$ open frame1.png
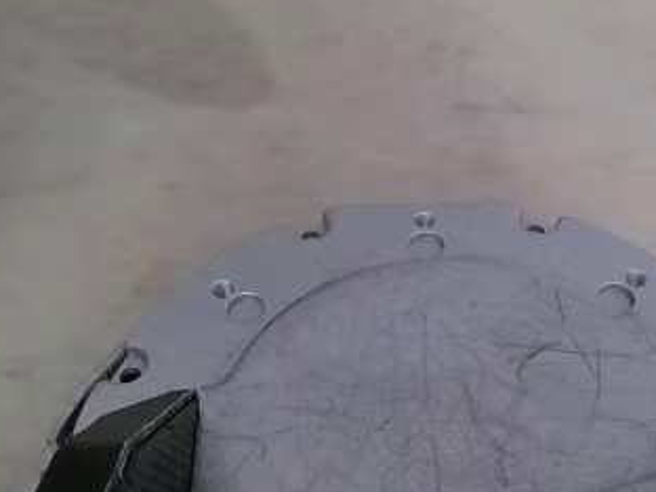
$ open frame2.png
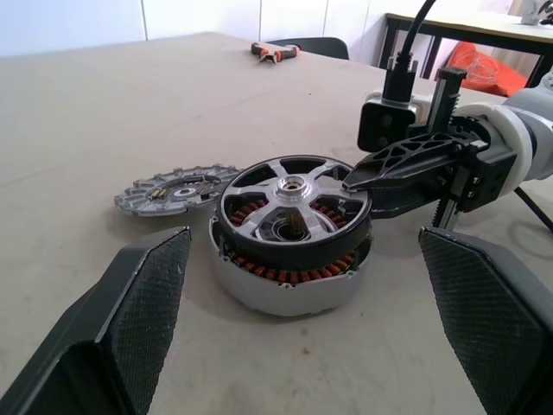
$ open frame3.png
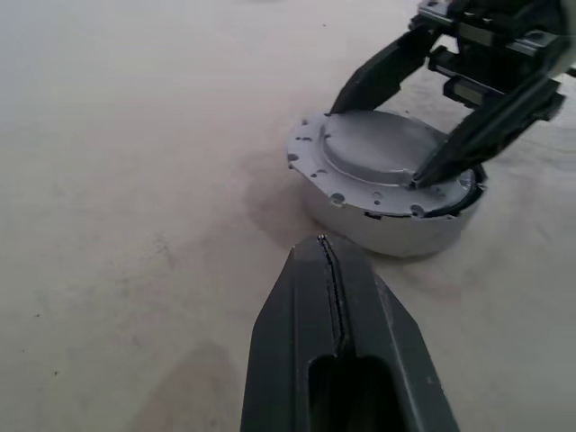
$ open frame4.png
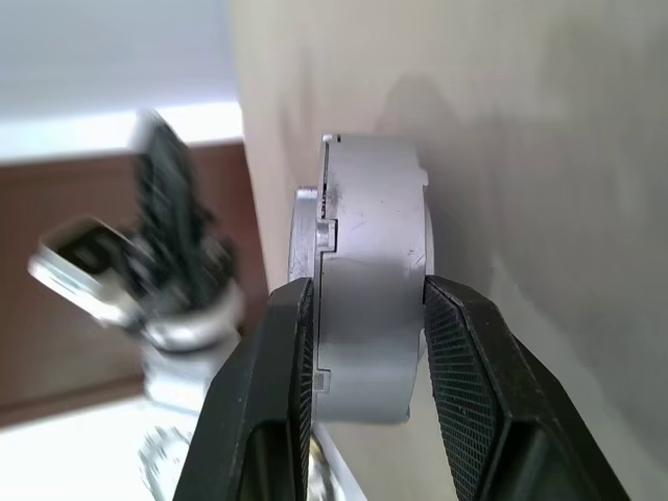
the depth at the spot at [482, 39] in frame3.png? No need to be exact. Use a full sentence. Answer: The distance between the lens and the spot at [482, 39] in frame3.png is 17 cm.
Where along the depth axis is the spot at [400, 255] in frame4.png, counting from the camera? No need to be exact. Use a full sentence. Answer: The depth of the spot at [400, 255] in frame4.png is 9 cm.
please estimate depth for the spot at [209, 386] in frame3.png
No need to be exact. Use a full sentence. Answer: The depth of the spot at [209, 386] in frame3.png is 12 cm.
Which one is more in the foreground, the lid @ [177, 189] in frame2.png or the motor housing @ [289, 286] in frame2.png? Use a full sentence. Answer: Of the lid @ [177, 189] in frame2.png and the motor housing @ [289, 286] in frame2.png, nearest the camera position is the motor housing.
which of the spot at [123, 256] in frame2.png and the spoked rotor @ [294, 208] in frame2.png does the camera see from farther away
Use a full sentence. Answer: As for the spot at [123, 256] in frame2.png and the spoked rotor @ [294, 208] in frame2.png, the farther away is the spoked rotor @ [294, 208] in frame2.png.
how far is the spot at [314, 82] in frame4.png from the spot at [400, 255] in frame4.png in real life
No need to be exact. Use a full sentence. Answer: The spot at [400, 255] in frame4.png and the spot at [314, 82] in frame4.png are 18 cm apart.
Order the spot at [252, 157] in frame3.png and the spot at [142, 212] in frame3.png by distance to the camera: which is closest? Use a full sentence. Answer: Of the spot at [252, 157] in frame3.png and the spot at [142, 212] in frame3.png, nearest the camera position is the spot at [142, 212] in frame3.png.
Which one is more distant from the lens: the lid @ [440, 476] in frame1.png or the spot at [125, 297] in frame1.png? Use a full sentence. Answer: Of the two, the lid @ [440, 476] in frame1.png and the spot at [125, 297] in frame1.png, the farther is the spot at [125, 297] in frame1.png.
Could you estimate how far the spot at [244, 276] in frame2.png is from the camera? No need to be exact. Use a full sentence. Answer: Along the camera's viewing axis, the spot at [244, 276] in frame2.png is 16 cm out.
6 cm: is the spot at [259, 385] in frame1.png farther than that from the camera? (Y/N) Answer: Y
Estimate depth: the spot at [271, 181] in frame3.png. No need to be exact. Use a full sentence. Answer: The distance between the lens and the spot at [271, 181] in frame3.png is 21 cm.
